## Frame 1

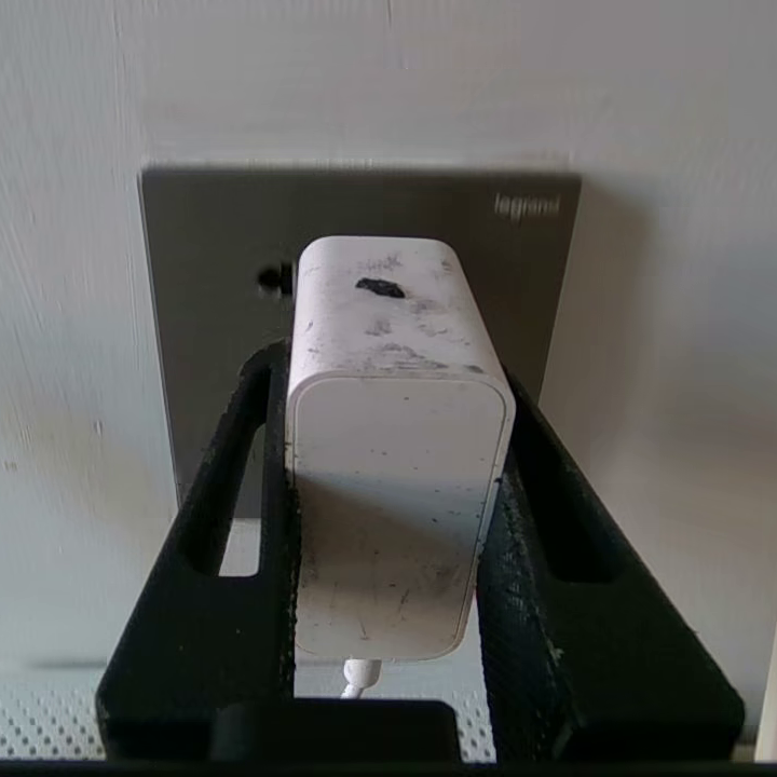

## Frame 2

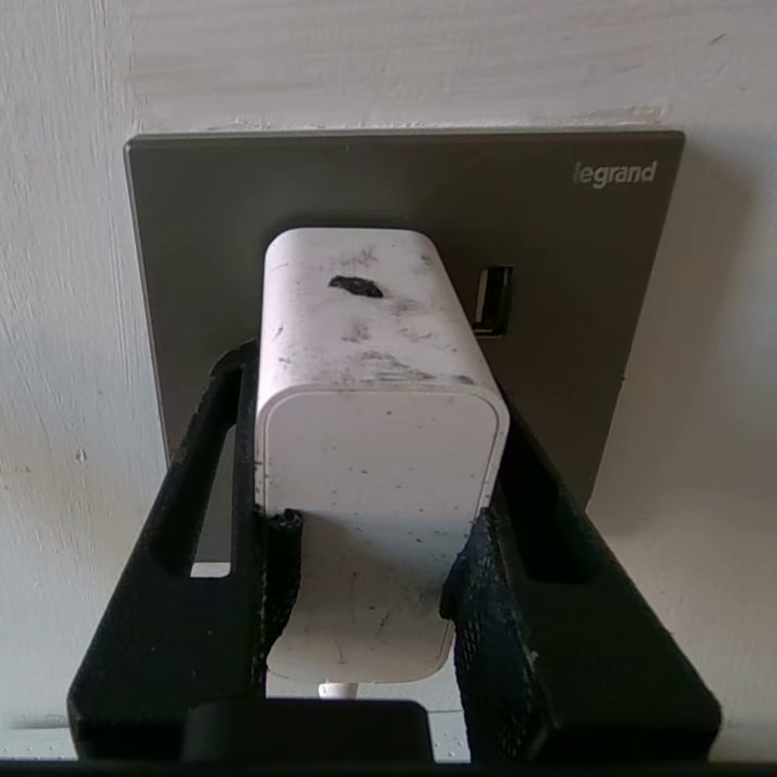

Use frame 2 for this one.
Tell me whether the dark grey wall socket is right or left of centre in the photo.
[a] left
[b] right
b
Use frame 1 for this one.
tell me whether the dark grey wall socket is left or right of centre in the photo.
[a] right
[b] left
b
